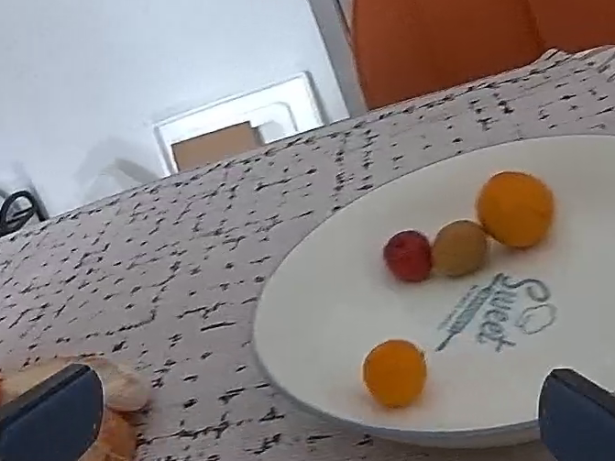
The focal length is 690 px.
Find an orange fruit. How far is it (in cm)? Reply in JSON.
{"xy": [514, 204], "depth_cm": 30.1}
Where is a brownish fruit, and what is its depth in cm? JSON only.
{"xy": [463, 246], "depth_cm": 31.1}
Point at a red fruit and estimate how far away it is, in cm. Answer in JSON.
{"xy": [407, 254], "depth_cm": 32.2}
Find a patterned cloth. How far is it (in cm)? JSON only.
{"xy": [152, 279], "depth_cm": 43.6}
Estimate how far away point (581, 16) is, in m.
0.800
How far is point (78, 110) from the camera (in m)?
1.919
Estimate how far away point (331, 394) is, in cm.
24.4
